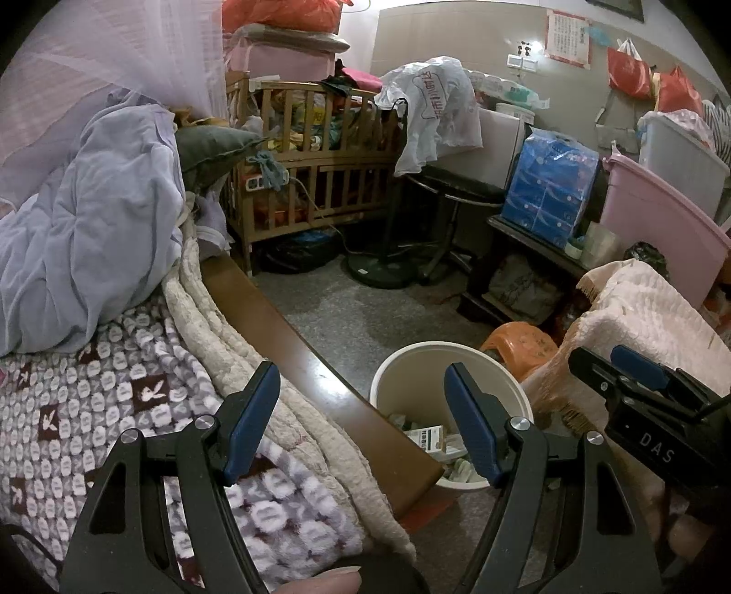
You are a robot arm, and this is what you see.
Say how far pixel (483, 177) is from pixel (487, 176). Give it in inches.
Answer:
Looks like 0.9 inches.
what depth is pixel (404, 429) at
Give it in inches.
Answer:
Close to 21.1 inches.
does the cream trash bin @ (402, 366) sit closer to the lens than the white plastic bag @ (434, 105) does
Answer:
Yes
